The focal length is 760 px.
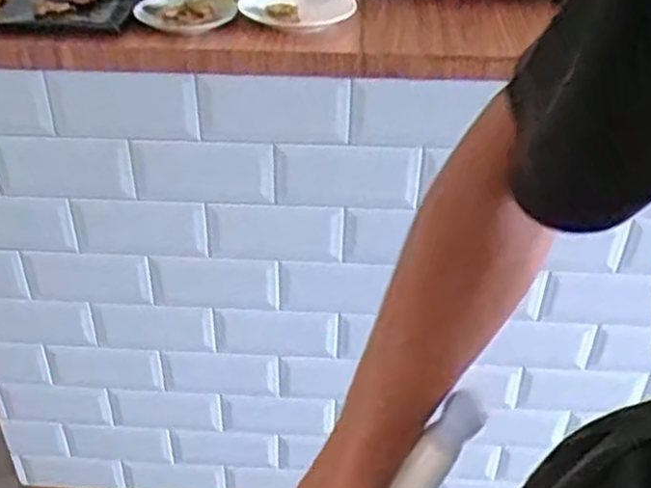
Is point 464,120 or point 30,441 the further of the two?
point 30,441

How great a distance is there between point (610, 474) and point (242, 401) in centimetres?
96.2

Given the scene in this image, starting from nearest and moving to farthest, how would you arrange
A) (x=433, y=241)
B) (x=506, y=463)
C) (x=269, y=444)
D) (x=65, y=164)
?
(x=433, y=241), (x=506, y=463), (x=65, y=164), (x=269, y=444)

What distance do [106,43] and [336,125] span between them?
31.5cm

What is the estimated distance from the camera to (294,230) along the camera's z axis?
3.596 ft

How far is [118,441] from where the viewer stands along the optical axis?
139.9cm

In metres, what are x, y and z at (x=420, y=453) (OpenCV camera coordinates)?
(0.054, 0.119, 0.435)

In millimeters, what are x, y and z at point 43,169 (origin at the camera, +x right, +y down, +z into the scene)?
(-403, -107, 1068)

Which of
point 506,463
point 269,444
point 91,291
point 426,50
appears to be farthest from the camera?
point 269,444

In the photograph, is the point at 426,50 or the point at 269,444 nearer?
the point at 426,50

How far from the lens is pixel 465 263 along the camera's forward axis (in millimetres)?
430

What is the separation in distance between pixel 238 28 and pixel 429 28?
24.3 cm

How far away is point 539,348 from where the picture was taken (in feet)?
1.733

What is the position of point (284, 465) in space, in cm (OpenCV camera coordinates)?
(-7.7, 41.9, 143.3)

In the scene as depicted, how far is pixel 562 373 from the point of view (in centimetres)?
53.0

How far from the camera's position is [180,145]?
1030mm

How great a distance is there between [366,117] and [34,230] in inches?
21.03

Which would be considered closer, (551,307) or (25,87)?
(551,307)

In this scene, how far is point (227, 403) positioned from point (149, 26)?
66.8 centimetres

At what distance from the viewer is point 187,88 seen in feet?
3.140

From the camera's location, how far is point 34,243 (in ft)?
3.768

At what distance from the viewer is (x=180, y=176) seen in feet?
3.467

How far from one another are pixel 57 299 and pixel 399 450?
91.9 cm
